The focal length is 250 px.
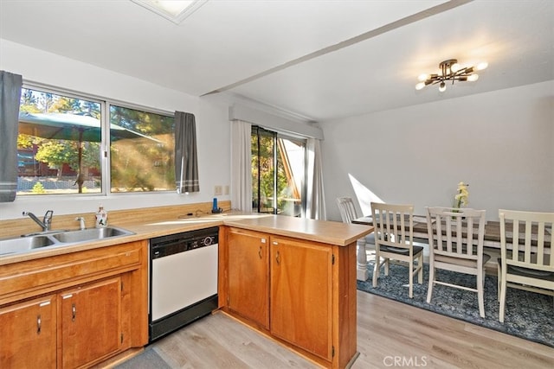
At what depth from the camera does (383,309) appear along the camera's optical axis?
2469 mm

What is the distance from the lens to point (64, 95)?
2123mm

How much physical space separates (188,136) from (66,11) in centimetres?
144

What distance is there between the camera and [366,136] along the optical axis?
4.52 m

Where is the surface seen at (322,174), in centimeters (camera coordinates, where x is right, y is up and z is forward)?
(94, 21, 511)

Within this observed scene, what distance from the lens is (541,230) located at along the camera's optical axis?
6.56 ft

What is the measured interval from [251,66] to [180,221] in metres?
1.60

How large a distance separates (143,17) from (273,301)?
2177 millimetres

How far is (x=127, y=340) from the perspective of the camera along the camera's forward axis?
71.5 inches

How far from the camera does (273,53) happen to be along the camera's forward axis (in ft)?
6.45

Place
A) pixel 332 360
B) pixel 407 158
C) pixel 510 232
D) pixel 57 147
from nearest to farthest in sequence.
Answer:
1. pixel 332 360
2. pixel 57 147
3. pixel 510 232
4. pixel 407 158

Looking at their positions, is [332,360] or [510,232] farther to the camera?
[510,232]

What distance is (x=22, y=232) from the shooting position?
72.1 inches

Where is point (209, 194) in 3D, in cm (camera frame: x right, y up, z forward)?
(-85, -13, 308)

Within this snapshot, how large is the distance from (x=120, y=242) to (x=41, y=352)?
27.9 inches

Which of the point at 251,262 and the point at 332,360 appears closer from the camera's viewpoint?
the point at 332,360

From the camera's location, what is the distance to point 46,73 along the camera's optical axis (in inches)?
77.4

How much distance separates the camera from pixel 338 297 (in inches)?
63.1

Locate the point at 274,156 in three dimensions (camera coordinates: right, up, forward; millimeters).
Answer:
(-38, 482, 4301)

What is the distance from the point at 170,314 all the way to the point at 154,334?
0.53ft

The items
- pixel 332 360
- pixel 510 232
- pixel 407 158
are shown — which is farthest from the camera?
pixel 407 158

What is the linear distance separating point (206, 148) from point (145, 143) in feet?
2.21

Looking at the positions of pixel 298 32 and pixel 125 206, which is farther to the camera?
pixel 125 206
